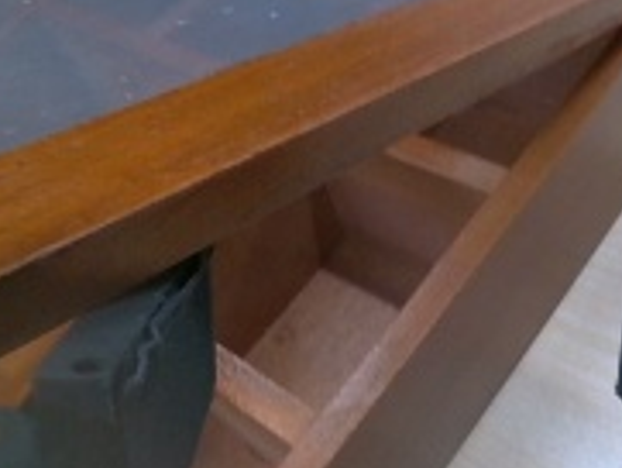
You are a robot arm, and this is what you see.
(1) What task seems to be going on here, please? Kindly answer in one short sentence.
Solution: The robot or gripper seems to be opening or closing a wooden drawer.
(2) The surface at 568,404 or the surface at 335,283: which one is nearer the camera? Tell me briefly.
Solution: I'd say the surface at 568,404.
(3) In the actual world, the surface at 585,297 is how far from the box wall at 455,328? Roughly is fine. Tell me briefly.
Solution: About 0.06 m apart.
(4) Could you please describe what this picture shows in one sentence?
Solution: A dark grey gripper-like part is beside an open wooden drawer with divided compartments, beneath a wood-edged top with a dark bluish surface, and a pale floor is visible at the lower right.
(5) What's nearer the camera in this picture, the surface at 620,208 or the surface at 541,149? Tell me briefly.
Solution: That's the surface at 541,149.
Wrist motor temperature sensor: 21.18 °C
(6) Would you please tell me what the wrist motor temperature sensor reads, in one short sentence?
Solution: The wrist motor temperature sensor reads 21.18 °C.
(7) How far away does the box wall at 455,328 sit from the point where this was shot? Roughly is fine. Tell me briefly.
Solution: I'd estimate 0.14 m.
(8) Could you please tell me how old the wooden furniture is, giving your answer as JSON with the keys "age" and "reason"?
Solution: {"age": null, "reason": "The age of the furniture cannot be told from a photo."}
